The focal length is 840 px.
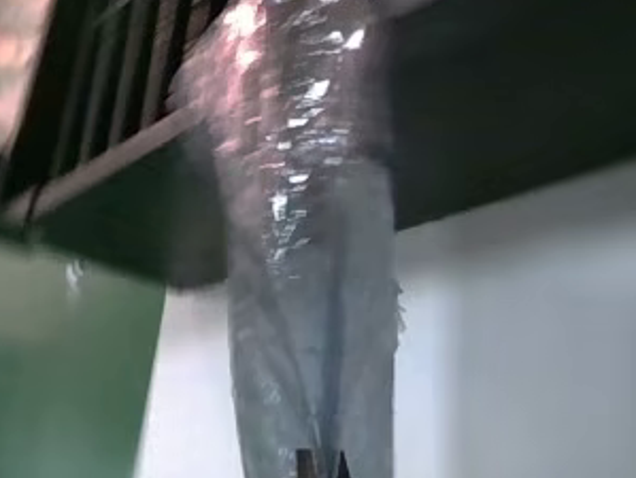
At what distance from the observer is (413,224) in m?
0.450

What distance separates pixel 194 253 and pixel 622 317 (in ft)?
0.865

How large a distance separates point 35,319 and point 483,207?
2986 mm

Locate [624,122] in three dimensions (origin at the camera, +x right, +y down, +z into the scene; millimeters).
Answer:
(123, -47, 337)

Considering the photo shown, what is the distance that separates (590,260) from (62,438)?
2608mm

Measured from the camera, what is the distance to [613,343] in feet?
1.148

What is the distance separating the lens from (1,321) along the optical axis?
11.118 feet

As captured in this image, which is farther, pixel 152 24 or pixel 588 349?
pixel 152 24

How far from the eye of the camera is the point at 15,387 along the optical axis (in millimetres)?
3089

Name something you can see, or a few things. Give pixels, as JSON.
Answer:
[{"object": "packaging", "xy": [305, 154]}]

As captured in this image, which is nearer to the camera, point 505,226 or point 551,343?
point 551,343

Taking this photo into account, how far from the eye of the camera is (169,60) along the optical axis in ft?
1.526

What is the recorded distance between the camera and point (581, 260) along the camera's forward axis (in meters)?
0.373

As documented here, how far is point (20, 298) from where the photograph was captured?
130.71 inches

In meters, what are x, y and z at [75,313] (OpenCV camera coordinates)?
(-0.842, 0.255, 2.898)

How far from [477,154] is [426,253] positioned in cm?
8.8

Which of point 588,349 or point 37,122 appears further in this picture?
point 37,122

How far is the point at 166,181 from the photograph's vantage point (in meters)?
0.413
